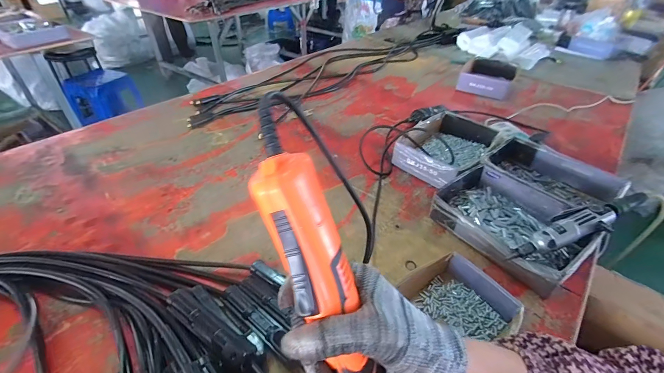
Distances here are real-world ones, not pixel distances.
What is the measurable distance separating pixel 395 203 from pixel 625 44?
233.3 cm

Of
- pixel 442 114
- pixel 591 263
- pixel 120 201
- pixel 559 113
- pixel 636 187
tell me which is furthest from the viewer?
pixel 636 187

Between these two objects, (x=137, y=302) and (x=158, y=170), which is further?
(x=158, y=170)

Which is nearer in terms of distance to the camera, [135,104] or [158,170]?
[158,170]

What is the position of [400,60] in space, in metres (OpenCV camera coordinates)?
(0.330, -0.603, 1.481)

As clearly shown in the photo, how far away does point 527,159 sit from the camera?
0.776 m

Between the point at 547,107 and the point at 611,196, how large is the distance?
504mm

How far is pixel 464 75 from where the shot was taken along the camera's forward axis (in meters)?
1.163

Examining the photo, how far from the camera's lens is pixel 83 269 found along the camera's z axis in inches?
20.09

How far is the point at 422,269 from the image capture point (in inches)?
19.80

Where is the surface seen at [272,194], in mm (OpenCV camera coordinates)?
(-34, 4, 176)

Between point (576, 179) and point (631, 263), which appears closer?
point (576, 179)

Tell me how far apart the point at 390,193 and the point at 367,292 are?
505mm

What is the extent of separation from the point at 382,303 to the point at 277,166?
4.47 inches

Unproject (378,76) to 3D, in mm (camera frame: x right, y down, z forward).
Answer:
(201, -474, 1335)

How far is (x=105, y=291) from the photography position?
1.525ft

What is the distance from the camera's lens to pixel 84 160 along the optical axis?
0.790 meters

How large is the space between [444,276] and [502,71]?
1.073 meters

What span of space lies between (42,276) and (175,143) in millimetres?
445

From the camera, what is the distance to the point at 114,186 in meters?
0.709

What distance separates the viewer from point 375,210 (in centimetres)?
65.6

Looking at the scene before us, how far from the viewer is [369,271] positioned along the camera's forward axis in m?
0.230

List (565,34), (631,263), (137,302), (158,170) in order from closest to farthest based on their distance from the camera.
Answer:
1. (137,302)
2. (158,170)
3. (631,263)
4. (565,34)
